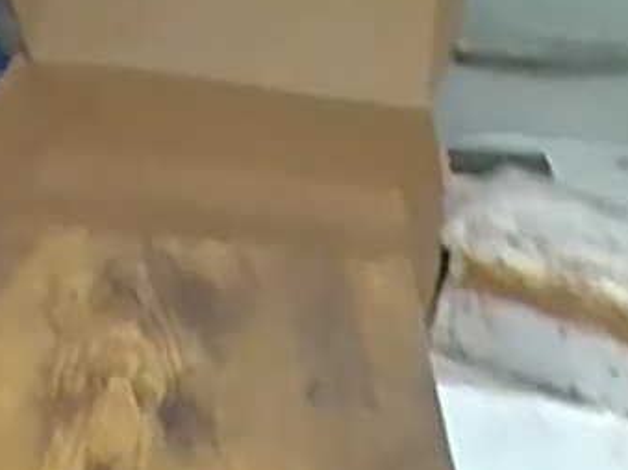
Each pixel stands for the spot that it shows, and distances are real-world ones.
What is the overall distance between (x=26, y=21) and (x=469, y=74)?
44.3cm

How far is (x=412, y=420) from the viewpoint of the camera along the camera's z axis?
0.678 m

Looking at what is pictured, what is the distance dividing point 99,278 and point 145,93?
0.393 meters

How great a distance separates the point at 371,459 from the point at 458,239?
34.8 cm

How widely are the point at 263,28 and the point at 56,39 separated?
20.9cm

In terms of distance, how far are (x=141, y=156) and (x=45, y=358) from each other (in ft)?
1.596

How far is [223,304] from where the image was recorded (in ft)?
2.492

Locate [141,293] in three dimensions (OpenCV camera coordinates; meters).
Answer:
(-0.097, 0.033, 0.790)

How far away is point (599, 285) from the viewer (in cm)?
92.2

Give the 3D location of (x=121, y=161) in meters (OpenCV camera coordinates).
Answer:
(-0.157, -0.060, 1.141)

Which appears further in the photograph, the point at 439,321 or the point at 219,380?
the point at 439,321

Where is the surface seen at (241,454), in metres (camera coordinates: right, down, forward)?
(-0.033, 0.099, 0.635)

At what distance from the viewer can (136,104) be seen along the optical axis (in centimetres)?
114.4

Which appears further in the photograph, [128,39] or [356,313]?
[128,39]

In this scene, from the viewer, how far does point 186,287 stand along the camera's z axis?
2.567 feet

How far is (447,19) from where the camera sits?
127.9 cm

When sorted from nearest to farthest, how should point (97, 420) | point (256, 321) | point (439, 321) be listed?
1. point (97, 420)
2. point (256, 321)
3. point (439, 321)

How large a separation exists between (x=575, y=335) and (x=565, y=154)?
0.469 meters

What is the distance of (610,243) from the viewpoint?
3.118ft

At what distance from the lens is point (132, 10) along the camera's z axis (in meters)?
1.389

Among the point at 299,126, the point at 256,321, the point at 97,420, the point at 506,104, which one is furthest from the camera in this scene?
the point at 506,104

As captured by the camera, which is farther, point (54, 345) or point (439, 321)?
point (439, 321)

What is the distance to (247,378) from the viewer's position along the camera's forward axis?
0.695 meters
